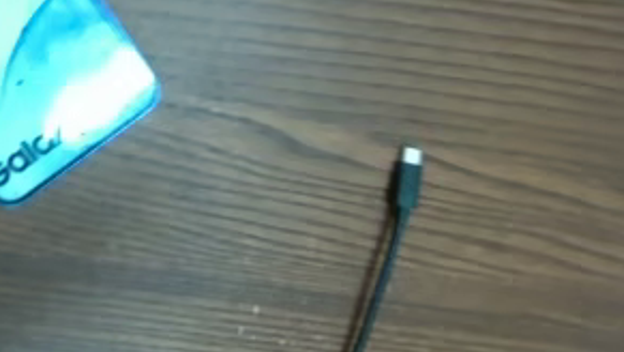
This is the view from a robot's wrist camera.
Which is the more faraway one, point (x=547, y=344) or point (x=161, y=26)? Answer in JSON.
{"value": "point (x=547, y=344)"}
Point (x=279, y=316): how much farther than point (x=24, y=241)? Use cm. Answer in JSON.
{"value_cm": 4.8}
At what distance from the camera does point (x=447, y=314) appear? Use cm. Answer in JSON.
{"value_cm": 34.2}
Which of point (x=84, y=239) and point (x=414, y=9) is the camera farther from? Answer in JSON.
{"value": "point (x=414, y=9)"}
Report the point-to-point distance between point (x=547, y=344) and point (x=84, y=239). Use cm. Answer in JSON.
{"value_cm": 24.0}
